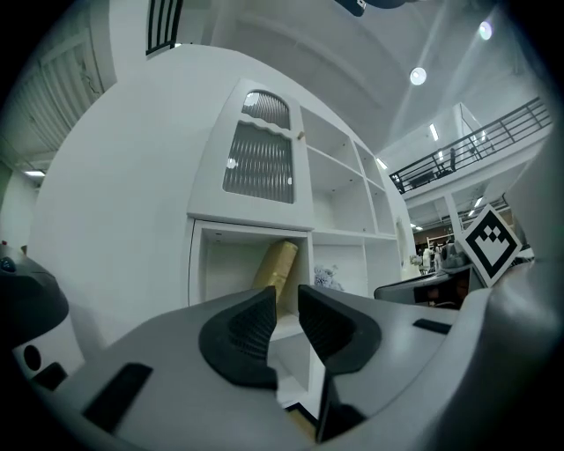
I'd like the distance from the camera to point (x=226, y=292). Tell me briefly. Close to 41.7 centimetres.
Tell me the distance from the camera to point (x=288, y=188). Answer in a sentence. The depth is 34.4 centimetres.
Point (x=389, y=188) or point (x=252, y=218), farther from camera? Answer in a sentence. The farther one is point (x=389, y=188).
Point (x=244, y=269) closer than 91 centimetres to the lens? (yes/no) yes
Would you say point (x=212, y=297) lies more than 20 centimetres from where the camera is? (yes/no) yes
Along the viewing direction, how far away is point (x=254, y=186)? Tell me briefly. Maybe 30.2 centimetres.
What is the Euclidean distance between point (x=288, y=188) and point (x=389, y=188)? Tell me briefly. Best guess: 183.0 centimetres.
